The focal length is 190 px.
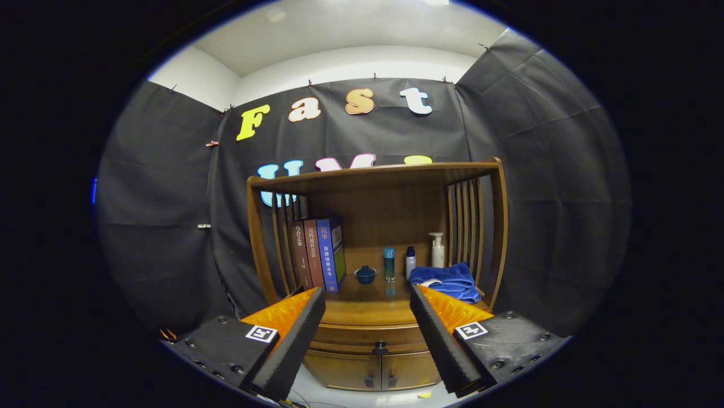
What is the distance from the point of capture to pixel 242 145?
1.053 metres

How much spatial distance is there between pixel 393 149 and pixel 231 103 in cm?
165.1

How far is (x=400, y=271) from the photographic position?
2.200 feet

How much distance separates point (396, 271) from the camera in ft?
2.195

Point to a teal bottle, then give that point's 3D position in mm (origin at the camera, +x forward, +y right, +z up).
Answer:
(389, 264), at (583, 77, -198)

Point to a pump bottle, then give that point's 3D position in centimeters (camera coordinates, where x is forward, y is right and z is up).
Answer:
(437, 250), at (56.6, 23.6, -14.7)

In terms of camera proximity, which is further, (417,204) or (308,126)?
(308,126)

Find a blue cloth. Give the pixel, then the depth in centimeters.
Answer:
(447,280), 40.4 centimeters

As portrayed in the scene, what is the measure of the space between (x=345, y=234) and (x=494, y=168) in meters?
0.561

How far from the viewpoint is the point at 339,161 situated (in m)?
1.045

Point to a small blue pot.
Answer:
(365,275)

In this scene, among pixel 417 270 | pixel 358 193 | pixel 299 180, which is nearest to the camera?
pixel 299 180

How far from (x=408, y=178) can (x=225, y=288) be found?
153.1 cm

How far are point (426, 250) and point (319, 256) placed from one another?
39.0 cm

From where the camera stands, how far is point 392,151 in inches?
40.67

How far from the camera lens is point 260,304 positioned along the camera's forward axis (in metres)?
1.054

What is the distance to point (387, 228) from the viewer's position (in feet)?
2.233

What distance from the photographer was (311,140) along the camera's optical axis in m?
1.057

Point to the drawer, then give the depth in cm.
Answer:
(378, 339), 33.4 cm

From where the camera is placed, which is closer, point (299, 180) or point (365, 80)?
point (299, 180)

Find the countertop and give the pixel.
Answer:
(367,310)

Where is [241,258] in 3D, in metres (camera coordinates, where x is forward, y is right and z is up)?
(1.050, -0.876, -0.379)

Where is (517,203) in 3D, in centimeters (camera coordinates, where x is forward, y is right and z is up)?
(74.7, 81.7, 4.9)
